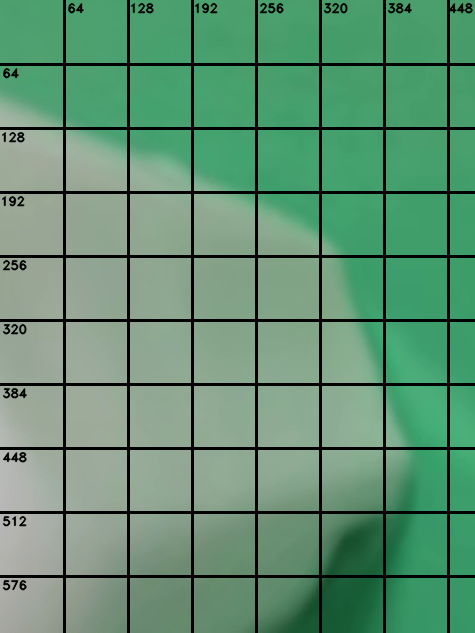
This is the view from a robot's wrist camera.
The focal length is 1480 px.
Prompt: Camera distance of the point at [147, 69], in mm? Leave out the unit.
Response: 203

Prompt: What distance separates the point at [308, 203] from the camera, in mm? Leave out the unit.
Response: 196

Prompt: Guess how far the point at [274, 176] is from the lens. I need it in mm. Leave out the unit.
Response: 197

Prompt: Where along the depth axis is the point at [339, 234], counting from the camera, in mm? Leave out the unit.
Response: 194

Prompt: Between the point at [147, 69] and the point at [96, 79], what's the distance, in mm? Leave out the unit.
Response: 8

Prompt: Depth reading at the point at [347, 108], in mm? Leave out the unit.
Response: 195

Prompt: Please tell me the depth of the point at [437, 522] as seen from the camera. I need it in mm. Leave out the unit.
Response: 189

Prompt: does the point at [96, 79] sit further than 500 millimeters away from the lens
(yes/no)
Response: No

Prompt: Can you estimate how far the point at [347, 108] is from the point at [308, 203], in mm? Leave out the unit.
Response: 13

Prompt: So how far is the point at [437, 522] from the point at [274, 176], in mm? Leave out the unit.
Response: 50

